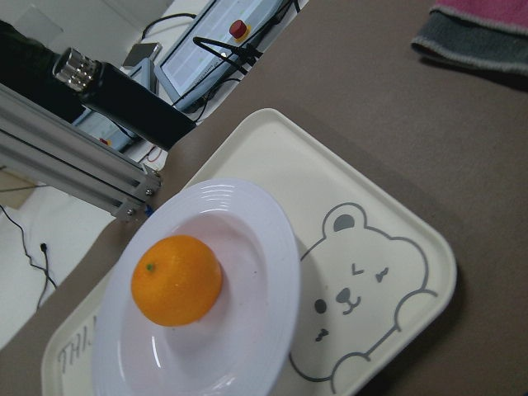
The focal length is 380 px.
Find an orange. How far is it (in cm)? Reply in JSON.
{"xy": [176, 276], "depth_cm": 30.2}
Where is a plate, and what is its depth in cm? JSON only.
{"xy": [232, 352], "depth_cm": 29.8}
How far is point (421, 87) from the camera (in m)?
0.300
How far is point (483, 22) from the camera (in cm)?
27.4
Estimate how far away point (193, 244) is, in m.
0.321
